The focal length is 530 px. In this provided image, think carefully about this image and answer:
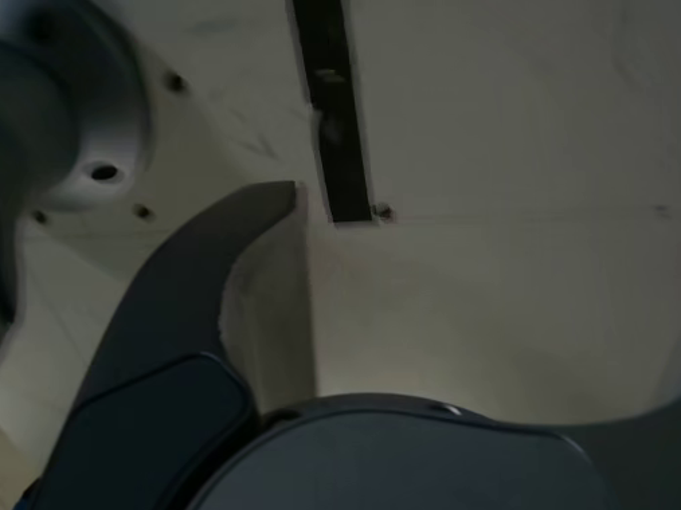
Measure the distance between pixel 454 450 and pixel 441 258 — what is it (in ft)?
0.636

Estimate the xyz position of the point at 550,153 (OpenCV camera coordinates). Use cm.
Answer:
(8.2, -4.0, 21.1)

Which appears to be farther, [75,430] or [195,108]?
[195,108]

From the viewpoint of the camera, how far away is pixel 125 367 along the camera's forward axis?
0.072 meters

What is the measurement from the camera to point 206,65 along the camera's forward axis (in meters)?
0.203

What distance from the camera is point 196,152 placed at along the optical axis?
228 millimetres

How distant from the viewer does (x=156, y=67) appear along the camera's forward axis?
0.206 m

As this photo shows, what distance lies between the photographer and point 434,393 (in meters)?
0.307

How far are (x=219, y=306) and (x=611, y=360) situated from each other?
25.4 cm

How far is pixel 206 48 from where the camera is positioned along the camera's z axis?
0.199 metres

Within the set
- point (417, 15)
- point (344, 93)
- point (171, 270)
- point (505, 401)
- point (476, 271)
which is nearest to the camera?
point (171, 270)

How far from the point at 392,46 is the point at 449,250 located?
0.316ft

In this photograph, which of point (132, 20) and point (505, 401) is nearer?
point (132, 20)

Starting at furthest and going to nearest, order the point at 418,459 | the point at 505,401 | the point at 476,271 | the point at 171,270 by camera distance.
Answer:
the point at 505,401 > the point at 476,271 > the point at 171,270 > the point at 418,459

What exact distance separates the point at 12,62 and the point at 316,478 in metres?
0.196

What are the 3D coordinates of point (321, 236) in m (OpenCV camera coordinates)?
(-0.009, -0.009, 0.248)

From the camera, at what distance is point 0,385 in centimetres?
36.4

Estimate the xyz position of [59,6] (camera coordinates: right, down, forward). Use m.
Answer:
(-0.106, -0.094, 0.187)

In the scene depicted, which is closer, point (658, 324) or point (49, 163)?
point (49, 163)

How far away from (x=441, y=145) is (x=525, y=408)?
172 millimetres

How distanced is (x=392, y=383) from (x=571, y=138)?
16.5 centimetres

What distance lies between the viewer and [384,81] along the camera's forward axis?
200mm

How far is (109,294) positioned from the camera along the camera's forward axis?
291 mm
